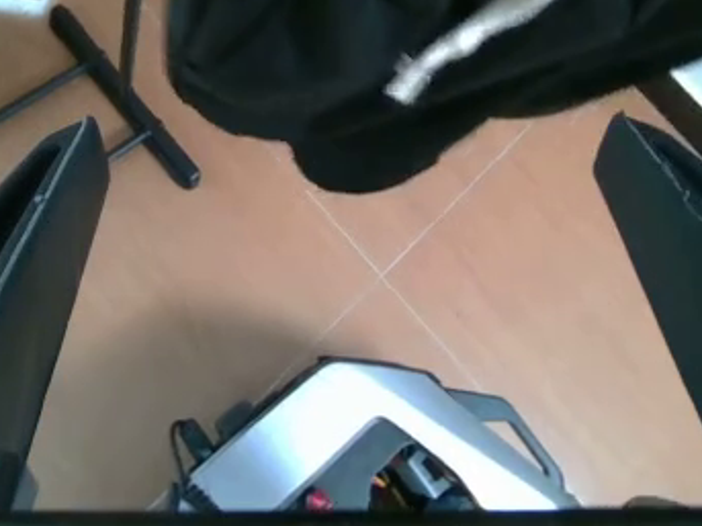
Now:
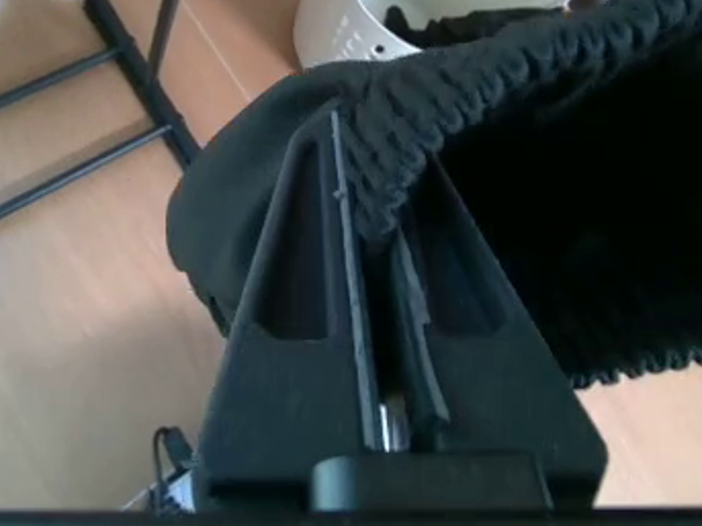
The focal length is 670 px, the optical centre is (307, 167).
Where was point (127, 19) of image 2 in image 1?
[95, 33]
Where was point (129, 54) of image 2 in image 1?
[101, 66]
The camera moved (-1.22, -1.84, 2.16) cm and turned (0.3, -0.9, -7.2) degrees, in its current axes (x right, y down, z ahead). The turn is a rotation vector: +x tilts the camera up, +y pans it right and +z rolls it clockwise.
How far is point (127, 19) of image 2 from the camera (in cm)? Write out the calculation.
Match in image 1: (95, 33)
Lens distortion: small
With the camera's turn undone = (95, 33) rotated by (-0.3, 0.9, 7.2) degrees = (125, 13)
Parallax in y = 13 - 19 = -6 px, too small to triangulate
Estimated depth ≈ 120.6 cm
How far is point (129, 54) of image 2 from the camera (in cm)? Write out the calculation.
Match in image 1: (101, 66)
Lens distortion: small
With the camera's turn undone = (101, 66) rotated by (-0.3, 0.9, 7.2) degrees = (127, 46)
Parallax in y = 46 - 54 = -8 px, too small to triangulate
Estimated depth ≈ 116.8 cm
